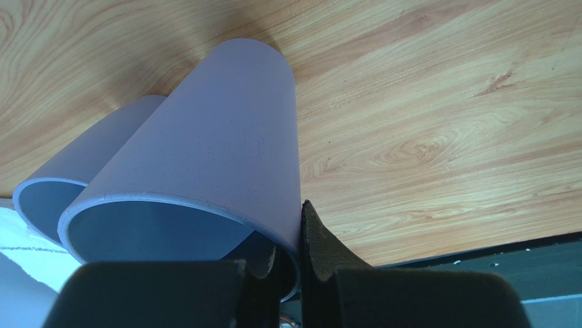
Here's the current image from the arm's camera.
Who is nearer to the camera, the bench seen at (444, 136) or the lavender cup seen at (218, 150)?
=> lavender cup
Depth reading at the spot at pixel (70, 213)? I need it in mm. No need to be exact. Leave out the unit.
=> 88
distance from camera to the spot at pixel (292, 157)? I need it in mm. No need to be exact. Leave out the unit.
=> 124
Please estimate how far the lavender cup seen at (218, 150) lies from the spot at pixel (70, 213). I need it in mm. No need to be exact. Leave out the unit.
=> 48
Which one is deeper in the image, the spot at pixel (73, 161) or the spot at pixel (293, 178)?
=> spot at pixel (73, 161)
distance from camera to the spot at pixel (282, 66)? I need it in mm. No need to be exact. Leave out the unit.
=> 176
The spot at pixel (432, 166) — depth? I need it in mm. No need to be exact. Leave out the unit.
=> 253
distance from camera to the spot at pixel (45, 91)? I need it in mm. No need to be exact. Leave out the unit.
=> 231
